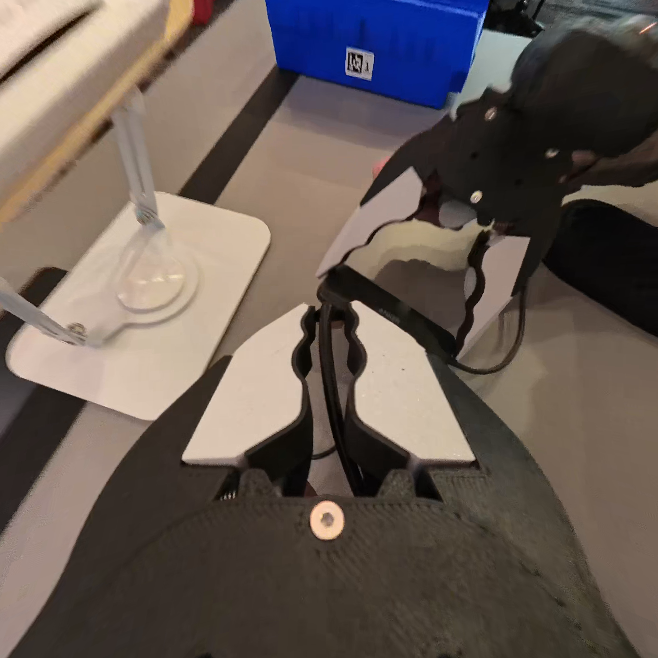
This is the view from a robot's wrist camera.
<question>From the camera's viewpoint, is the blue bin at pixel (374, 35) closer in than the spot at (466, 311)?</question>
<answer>No</answer>
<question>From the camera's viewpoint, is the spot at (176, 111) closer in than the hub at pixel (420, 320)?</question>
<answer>No</answer>
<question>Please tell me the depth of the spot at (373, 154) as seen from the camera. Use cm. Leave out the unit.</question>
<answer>36.9</answer>
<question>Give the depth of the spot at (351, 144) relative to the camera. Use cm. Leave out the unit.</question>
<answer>37.5</answer>
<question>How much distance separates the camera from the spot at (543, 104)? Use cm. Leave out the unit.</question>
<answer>9.3</answer>
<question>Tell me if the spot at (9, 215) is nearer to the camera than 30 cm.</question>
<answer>Yes</answer>
